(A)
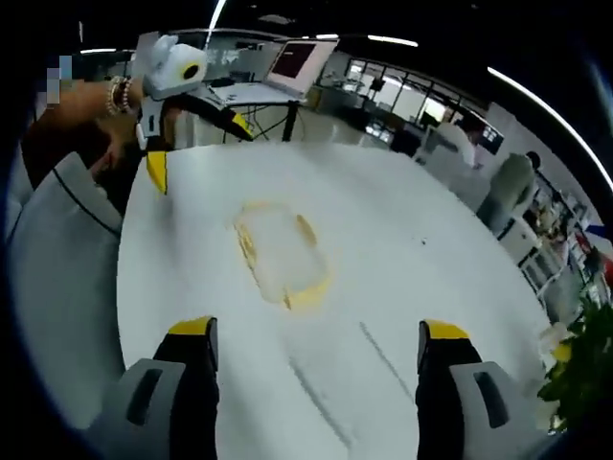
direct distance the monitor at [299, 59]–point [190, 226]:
67.2 cm.
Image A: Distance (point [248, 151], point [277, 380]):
54.1 cm.
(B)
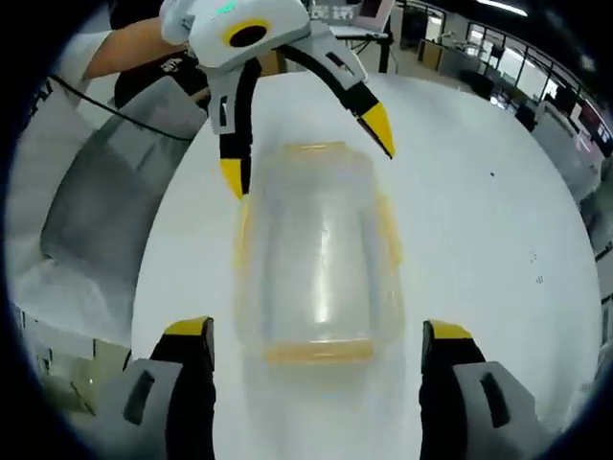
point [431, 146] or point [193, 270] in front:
Point [193, 270].
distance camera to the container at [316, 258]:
20.9 cm.
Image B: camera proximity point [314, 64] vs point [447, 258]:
Point [314, 64].
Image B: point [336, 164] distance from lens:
27.2 cm.
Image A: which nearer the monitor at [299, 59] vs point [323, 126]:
The monitor at [299, 59].
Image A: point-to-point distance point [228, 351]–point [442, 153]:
144.1 cm.
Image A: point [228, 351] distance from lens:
18.6 cm.
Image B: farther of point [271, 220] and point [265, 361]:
Point [271, 220].
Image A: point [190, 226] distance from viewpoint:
29.0 cm.
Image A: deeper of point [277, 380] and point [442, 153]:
Point [442, 153].
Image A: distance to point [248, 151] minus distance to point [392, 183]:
-10.9 cm.
